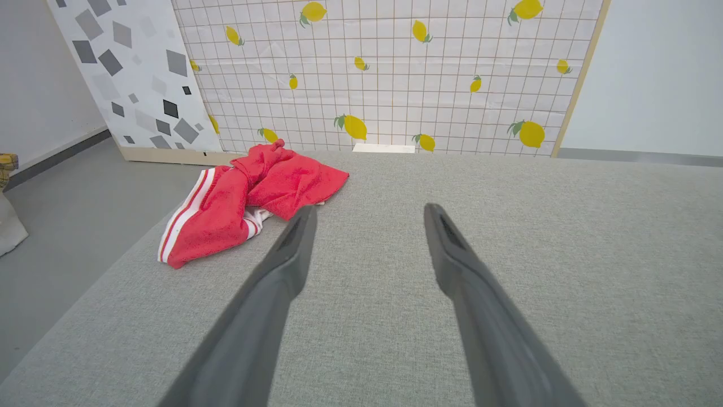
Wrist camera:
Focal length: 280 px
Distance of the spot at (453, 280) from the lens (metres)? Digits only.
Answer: 0.081
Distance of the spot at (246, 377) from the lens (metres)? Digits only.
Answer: 0.056
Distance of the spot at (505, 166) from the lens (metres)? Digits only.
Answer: 0.419
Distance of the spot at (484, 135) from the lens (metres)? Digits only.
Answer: 0.920
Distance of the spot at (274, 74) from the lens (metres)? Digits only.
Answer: 0.920
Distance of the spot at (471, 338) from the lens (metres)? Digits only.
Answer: 0.065
